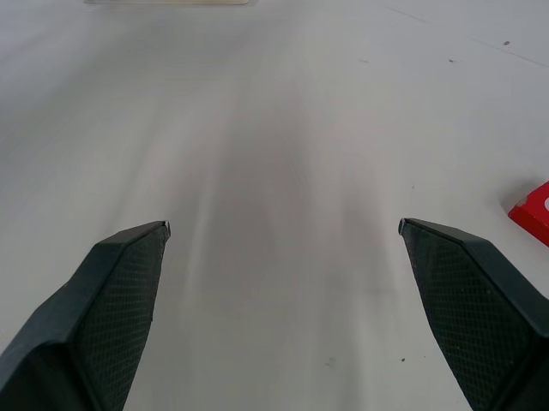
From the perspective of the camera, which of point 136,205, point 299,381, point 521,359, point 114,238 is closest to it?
point 521,359

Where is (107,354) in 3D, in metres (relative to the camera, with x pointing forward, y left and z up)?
(0.064, 0.031, -0.029)

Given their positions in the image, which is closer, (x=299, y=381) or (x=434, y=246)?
(x=434, y=246)

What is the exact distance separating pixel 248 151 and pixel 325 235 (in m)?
0.073

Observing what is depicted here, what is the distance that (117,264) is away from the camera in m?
0.068

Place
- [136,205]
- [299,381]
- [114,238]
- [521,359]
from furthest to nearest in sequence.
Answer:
1. [136,205]
2. [299,381]
3. [114,238]
4. [521,359]

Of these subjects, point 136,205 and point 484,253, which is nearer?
point 484,253

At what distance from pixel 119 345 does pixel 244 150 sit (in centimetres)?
14.8

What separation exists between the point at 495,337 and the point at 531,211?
0.125 meters

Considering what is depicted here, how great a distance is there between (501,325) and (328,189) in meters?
0.122

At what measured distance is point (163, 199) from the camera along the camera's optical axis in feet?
0.605

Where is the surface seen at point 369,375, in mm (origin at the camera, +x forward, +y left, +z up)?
(123, -37, -62)

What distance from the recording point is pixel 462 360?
0.235 feet

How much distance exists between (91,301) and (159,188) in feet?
0.442

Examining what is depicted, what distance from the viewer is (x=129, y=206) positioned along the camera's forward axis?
0.184m

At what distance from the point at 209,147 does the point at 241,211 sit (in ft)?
0.176

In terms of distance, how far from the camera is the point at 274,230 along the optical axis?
0.165 m

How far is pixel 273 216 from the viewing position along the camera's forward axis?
170 mm

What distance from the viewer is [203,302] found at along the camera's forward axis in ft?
0.459

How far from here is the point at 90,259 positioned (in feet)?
0.227

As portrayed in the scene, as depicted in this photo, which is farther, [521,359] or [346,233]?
[346,233]

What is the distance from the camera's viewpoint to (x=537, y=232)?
156 mm

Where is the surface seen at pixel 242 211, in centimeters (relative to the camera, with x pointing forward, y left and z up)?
(17.3, 1.4, -0.3)
